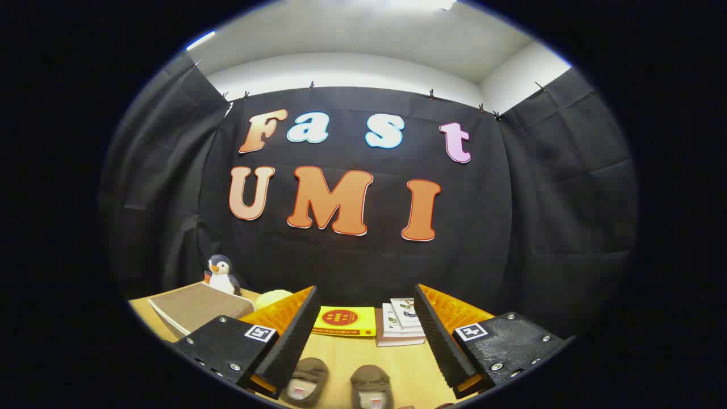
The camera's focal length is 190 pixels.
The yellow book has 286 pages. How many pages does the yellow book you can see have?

286 pages

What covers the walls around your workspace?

Black cloth covers the walls around the workspace.

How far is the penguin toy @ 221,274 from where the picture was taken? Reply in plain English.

Depth: 51.8 cm.

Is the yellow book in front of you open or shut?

The yellow book is shut.

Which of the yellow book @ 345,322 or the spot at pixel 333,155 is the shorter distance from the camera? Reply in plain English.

The yellow book @ 345,322 is closest.

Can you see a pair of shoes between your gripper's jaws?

Yes, there is a pair of brown shoes between the jaws.

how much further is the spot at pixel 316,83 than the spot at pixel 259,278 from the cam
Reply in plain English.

Close to 15.2 cm.

